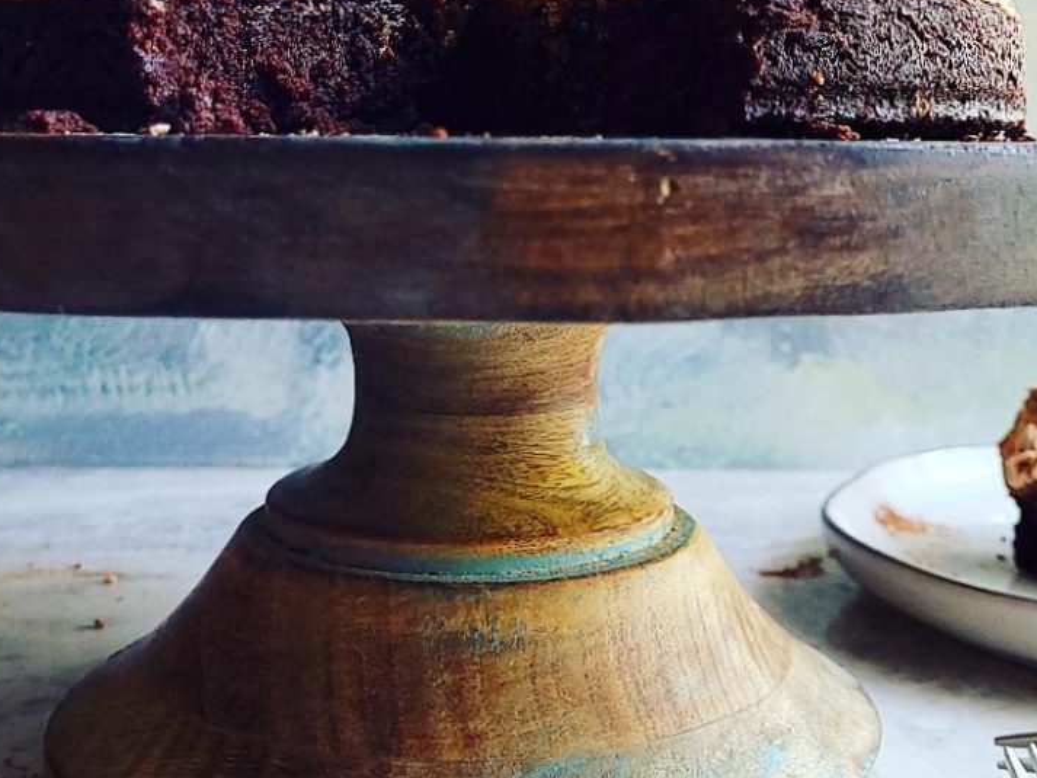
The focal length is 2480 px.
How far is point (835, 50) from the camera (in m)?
0.470
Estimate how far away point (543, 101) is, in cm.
53.0
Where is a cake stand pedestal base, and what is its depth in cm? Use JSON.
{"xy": [464, 687], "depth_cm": 46.8}
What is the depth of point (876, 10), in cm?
47.4
